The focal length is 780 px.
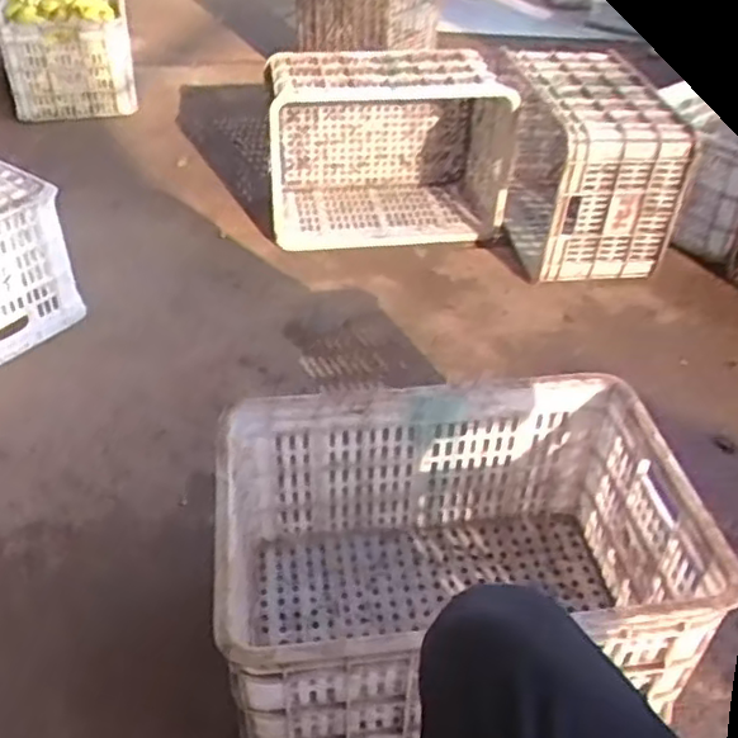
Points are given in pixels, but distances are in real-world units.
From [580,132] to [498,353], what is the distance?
0.432 meters

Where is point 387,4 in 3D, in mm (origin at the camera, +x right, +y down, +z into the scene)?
(51, -1021, 2192)

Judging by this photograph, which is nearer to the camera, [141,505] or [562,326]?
[141,505]

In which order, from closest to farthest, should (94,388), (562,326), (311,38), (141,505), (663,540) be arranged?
(663,540) → (141,505) → (94,388) → (562,326) → (311,38)

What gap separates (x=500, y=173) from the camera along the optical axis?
1.765m

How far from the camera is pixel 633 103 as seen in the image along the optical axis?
61.19 inches

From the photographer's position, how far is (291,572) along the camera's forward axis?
106.9 cm

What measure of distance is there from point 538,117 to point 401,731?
1479mm

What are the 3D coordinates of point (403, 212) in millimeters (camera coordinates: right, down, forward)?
(82, -367, 1835)

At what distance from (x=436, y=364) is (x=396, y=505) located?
43.4cm

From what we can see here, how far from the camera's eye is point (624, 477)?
98.6cm

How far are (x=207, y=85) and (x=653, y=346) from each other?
1.490 metres

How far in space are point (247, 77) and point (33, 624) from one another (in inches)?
70.87

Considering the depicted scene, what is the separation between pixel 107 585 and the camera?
3.445ft

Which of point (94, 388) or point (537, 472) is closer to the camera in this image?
point (537, 472)

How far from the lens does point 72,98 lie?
2064mm

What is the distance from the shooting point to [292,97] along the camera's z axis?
1.548 m

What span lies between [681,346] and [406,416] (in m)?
0.762

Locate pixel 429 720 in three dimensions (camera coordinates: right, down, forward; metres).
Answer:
(0.037, 0.218, 0.486)

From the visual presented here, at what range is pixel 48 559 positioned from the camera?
1.063 m

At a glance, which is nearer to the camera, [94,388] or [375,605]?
[375,605]

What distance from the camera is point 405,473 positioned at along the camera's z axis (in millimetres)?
1056

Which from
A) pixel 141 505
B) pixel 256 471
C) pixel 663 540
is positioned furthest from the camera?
pixel 141 505
